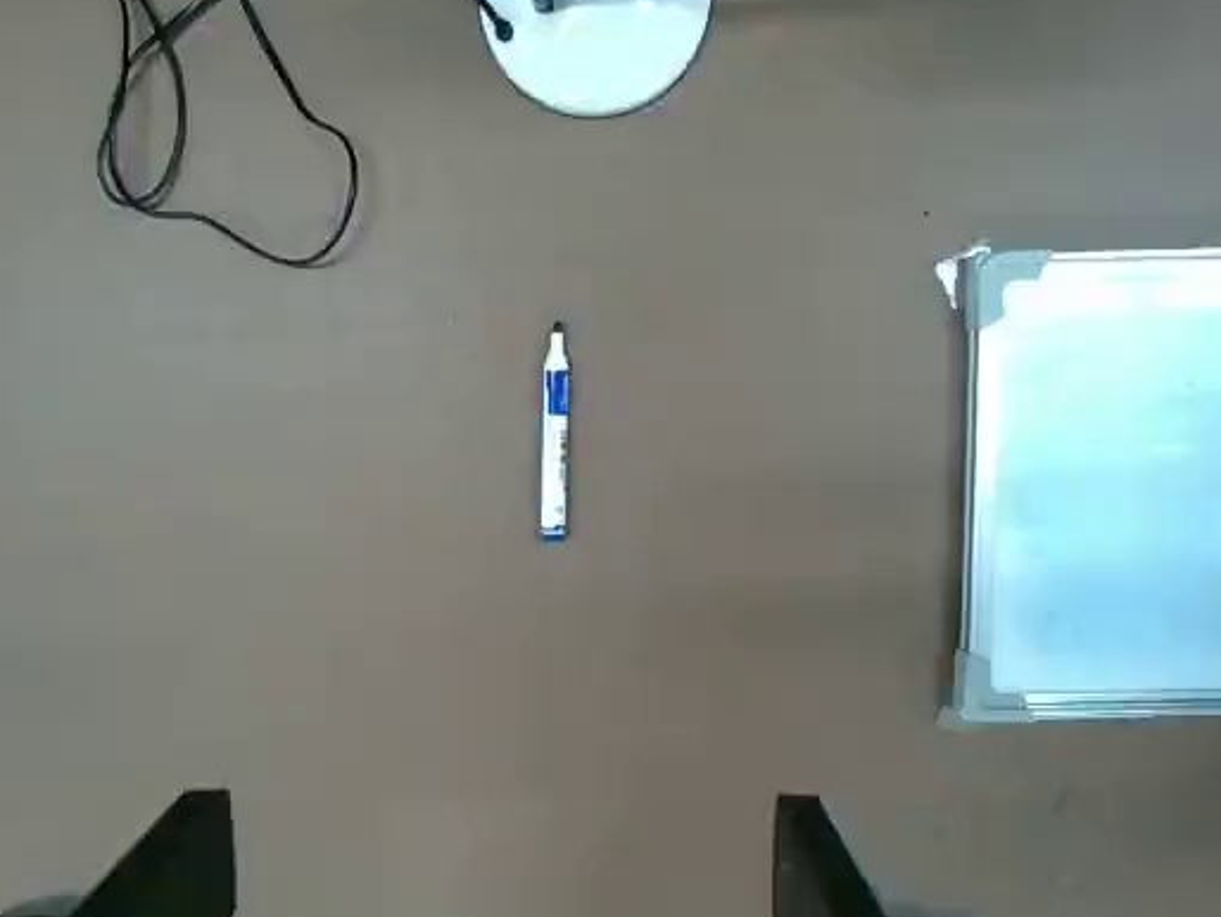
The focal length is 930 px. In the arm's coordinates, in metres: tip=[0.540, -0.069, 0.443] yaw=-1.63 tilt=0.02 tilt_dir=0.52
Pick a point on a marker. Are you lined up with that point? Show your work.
Marker: at (557, 367)
Going straight down, the gripper lands at: (565, 516)
Offset right in the image ≈ -0.005 m
Offset up in the image ≈ 0.094 m
Image right, in the arm's axes = (cos(yaw), sin(yaw)) = (cos(-1.63), sin(-1.63)) = (-0.059, -0.998)
Image up, in the arm's axes = (-sin(yaw), cos(yaw)) = (0.998, -0.059)
Move = offset right × image right + offset up × image up = -0.005 × (-0.059, -0.998) + 0.094 × (0.998, -0.059) = (0.094, -0.001) m
Target = tip + move = (0.540, -0.069) + (0.094, -0.001) = (0.634, -0.070) m
Length of the move = √(0.094² + (-0.001)²) = 0.094 m
Lined up (within 0.02 m)? 0.094 ≥ 0.02, so no
